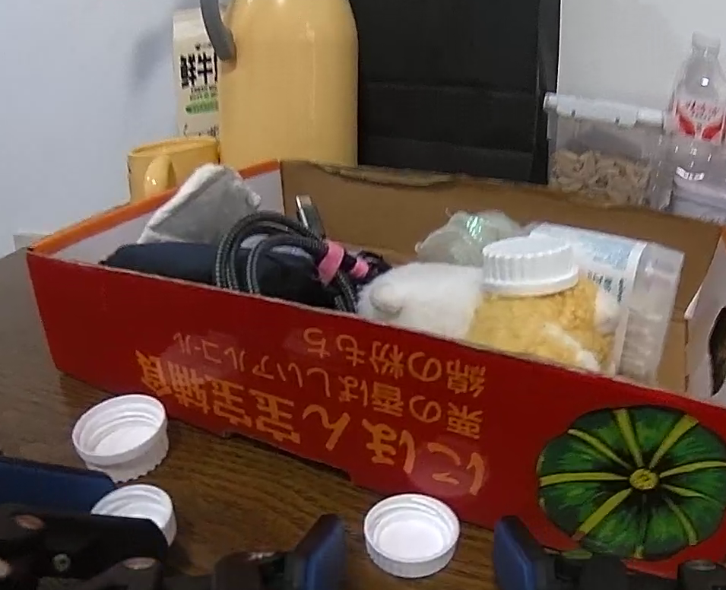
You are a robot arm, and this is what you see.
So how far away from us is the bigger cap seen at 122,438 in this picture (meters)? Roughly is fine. Around 0.20 m
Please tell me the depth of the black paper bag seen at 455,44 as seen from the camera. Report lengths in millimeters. Around 536 mm
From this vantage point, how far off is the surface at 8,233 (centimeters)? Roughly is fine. Around 124 cm
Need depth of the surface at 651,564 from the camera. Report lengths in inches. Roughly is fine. Around 6 in
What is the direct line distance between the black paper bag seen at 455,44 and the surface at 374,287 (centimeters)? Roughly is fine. Around 39 cm
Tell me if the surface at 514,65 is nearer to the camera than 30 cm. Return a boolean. False
